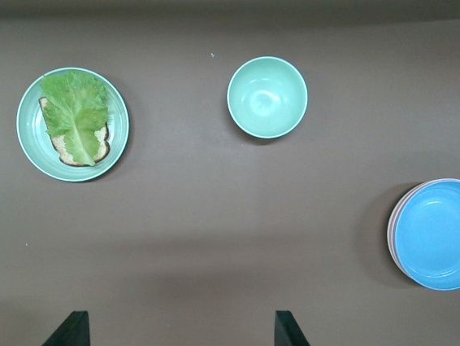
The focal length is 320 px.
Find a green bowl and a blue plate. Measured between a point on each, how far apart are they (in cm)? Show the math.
Green bowl: at (267, 94), depth: about 56.3 cm
Blue plate: at (426, 234), depth: about 57.8 cm
Difference in the image plane: about 39.0 cm
Depth difference = 57.8 - 56.3 = 1.5 cm
Total distance = sqrt(difference in the image plane^2 + depth difference^2) = sqrt(39.0^2 + 1.5^2) = 39.0 cm
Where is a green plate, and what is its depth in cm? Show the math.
Position in the image: (34, 138)
Opposite edges: (16, 124), (128, 124)
Size in the image = 128 - 16 = 112 px
True size: about 19.9 cm
Distance = focal length * true size / size in the image = 320 * 19.9 / 112 = 56.9 cm
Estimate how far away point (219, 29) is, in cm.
56.8
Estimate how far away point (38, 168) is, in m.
0.56
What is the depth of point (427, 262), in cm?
57.9
